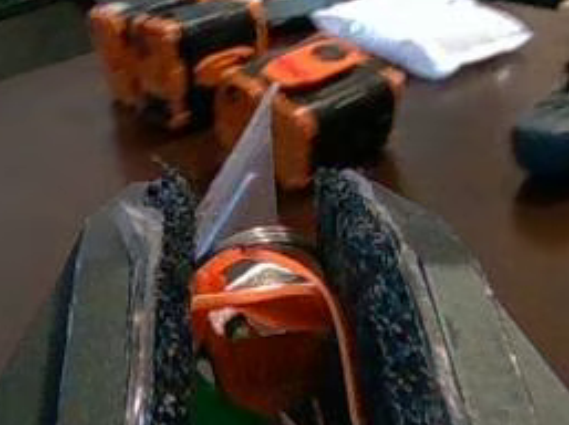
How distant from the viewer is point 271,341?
0.095m

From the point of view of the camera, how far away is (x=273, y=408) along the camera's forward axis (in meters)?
0.097

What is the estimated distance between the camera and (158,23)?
0.659m

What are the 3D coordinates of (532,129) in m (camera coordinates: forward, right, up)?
(0.527, 0.138, 0.048)

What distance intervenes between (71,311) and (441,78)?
0.686 meters

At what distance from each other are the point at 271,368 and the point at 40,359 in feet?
0.087

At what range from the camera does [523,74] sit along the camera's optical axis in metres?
0.739

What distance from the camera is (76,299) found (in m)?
0.083

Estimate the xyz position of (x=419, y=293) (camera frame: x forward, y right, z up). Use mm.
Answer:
(85, 12, -7)

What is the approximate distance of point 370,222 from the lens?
0.096 metres

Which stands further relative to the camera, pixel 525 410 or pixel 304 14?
pixel 304 14

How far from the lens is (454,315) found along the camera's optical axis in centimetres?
8.3

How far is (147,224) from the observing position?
92 millimetres

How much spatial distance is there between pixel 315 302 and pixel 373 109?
484 mm

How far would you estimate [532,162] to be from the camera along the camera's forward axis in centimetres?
52.8

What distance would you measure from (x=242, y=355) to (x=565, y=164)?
17.98 inches

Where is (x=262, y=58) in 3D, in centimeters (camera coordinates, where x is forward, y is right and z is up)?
(62.6, -1.6, 10.8)

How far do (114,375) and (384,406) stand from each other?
0.023m

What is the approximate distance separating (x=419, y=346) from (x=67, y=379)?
3.0cm
